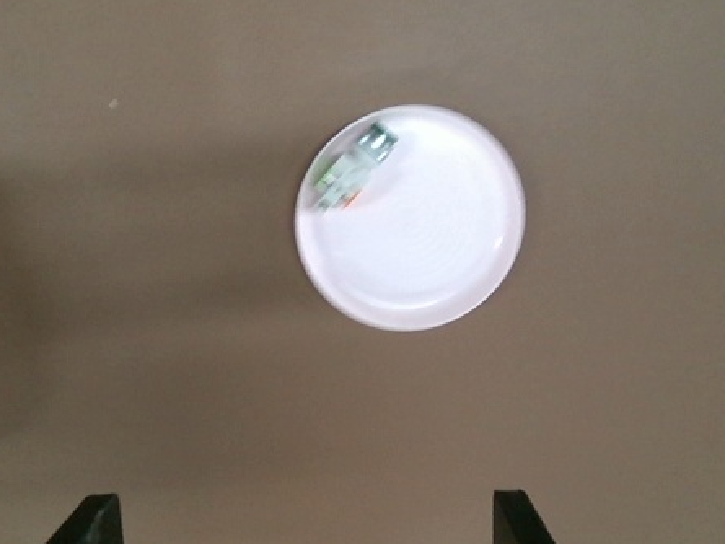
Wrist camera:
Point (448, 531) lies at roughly 616 mm from the camera.
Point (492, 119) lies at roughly 517 mm from the camera.
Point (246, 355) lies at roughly 563 mm from the camera.
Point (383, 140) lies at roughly 493 mm from the camera.
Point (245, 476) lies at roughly 594 mm from the camera.
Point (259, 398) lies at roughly 574 mm from the camera.
